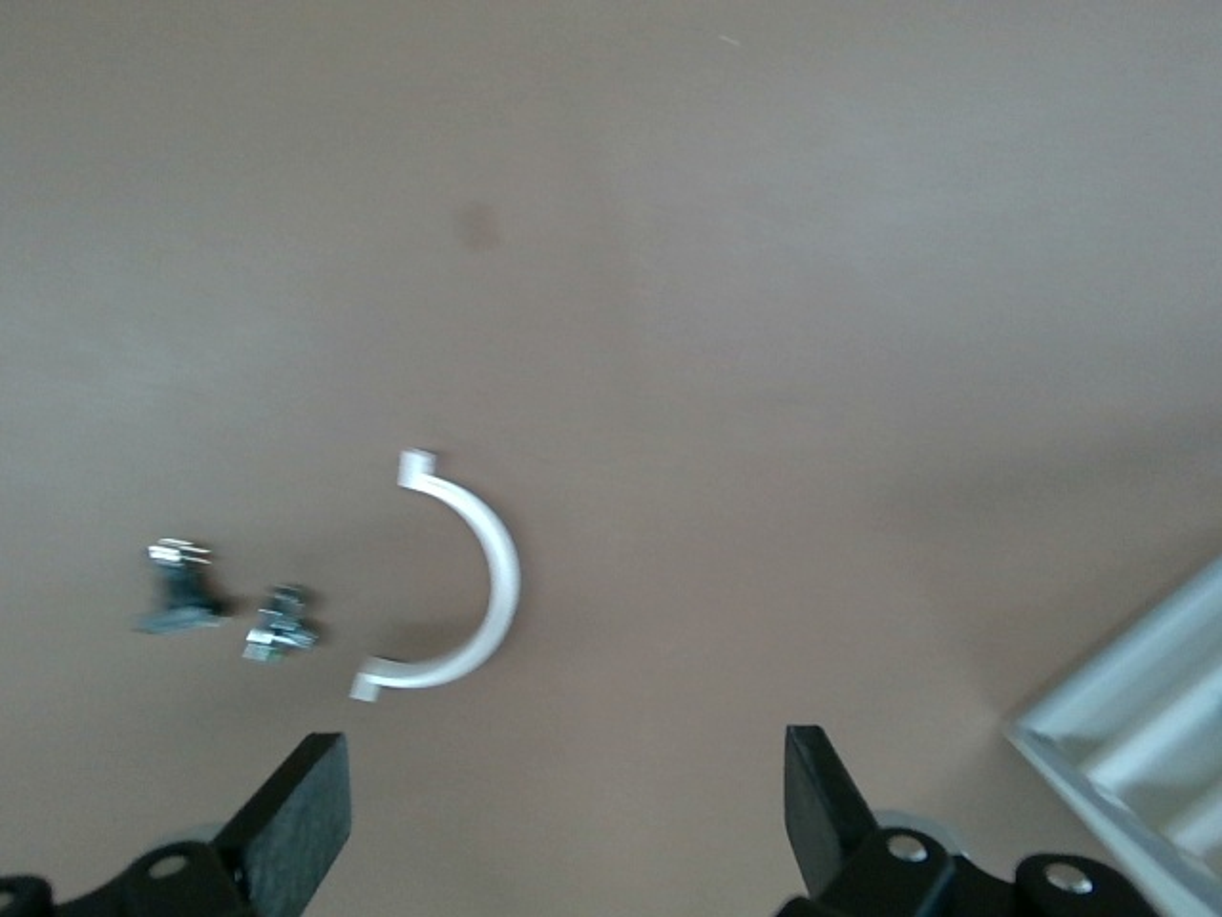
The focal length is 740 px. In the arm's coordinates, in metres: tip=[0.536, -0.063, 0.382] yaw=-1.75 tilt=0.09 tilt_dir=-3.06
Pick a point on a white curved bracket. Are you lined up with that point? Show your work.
White curved bracket: at (379, 673)
Where the gripper would land: (591, 459)
Offset right in the image: about -0.165 m
Offset up in the image: about -0.159 m
Image right, in the arm's axes = (cos(yaw), sin(yaw)) = (cos(-1.75), sin(-1.75)) = (-0.178, -0.984)
Image up, in the arm's axes = (-sin(yaw), cos(yaw)) = (0.984, -0.178)
Move = offset right * image right + offset up * image up = -0.165 * (-0.178, -0.984) + (-0.159) * (0.984, -0.178) = (-0.127, 0.191) m
Goal = tip + move = (0.536, -0.063) + (-0.127, 0.191) = (0.409, 0.128) m
Length of the move = sqrt((-0.127)^2 + 0.191^2) = 0.229 m
Lined up (within 0.02 m)? 0.229 >= 0.02, so no
